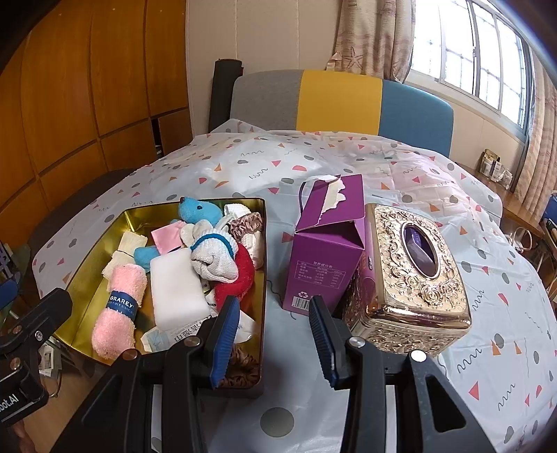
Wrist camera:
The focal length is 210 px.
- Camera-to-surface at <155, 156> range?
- 115cm
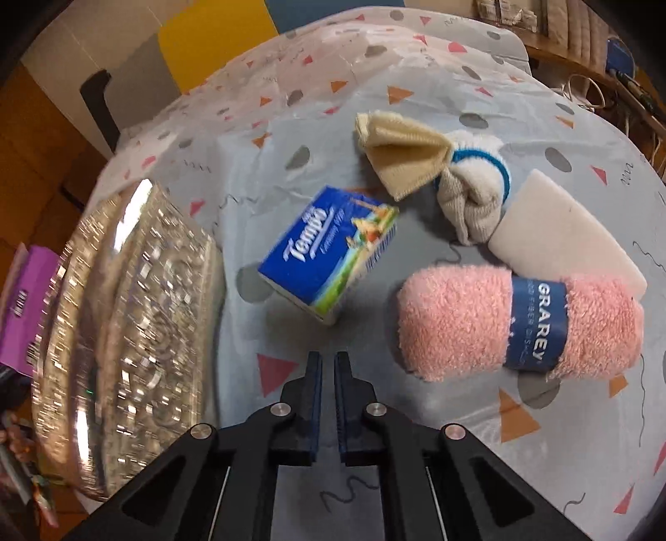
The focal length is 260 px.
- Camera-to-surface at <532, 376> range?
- 10cm
